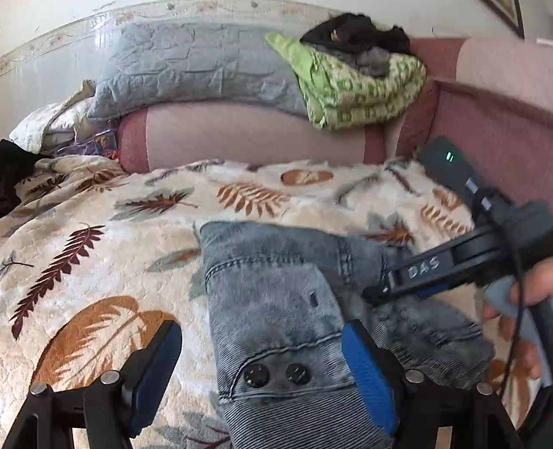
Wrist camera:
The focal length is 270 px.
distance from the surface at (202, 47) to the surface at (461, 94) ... 79.2 cm
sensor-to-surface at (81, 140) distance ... 55.9 cm
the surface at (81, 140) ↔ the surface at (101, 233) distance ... 44.2 cm
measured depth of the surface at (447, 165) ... 15.4 cm
